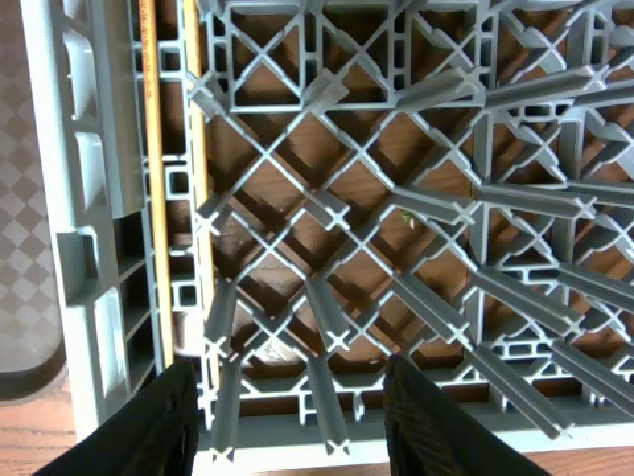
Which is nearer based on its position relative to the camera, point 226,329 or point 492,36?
point 226,329

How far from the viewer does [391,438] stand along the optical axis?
0.091 meters

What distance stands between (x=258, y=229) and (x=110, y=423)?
0.667ft

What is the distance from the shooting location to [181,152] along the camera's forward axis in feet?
0.791

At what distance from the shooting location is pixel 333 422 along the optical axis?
8.18 inches

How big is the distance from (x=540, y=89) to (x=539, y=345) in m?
0.167

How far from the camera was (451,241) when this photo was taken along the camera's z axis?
0.835 ft

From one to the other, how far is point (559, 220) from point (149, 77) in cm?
25.6

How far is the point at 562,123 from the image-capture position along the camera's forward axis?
269mm

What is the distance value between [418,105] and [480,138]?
63mm

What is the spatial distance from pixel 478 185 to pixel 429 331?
94 millimetres

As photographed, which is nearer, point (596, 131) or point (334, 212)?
point (334, 212)

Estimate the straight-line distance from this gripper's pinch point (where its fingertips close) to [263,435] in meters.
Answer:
0.201

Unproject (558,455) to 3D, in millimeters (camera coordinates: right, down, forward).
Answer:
(175, 159, 327)

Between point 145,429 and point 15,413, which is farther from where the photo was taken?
point 15,413

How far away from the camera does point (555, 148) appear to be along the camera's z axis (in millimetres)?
272

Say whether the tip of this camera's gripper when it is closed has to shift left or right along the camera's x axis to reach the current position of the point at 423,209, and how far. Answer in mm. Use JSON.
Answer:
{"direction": "right", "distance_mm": 59}

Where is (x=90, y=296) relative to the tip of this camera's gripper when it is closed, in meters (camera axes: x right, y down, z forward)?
(-0.085, -0.010, 0.074)

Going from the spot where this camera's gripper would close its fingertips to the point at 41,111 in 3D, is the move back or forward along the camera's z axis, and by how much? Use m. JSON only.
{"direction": "forward", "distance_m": 0.051}

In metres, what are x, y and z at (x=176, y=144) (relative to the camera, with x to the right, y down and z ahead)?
(-0.081, -0.054, 0.240)

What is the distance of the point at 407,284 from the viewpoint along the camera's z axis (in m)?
0.247

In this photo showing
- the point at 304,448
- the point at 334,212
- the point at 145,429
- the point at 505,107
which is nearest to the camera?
the point at 145,429

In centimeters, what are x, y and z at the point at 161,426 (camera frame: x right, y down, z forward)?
(-2.5, 3.1, 6.8)

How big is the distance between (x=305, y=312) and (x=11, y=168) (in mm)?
197

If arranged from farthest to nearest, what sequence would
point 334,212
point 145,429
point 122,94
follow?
1. point 122,94
2. point 334,212
3. point 145,429

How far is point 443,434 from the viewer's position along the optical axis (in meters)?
0.064

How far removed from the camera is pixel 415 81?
0.825ft
